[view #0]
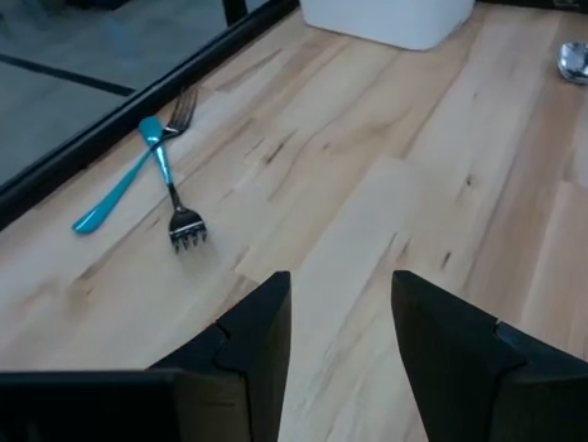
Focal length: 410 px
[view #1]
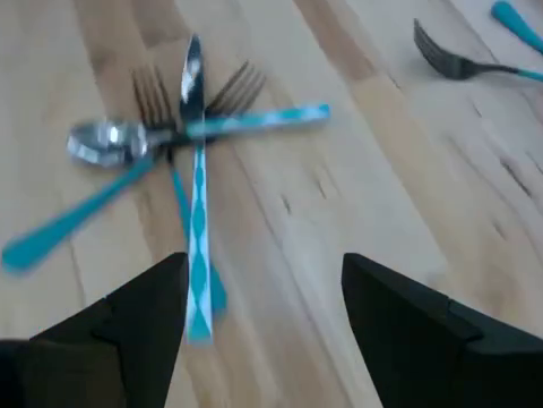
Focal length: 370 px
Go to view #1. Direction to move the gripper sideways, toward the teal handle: left.
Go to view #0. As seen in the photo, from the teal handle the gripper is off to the right.
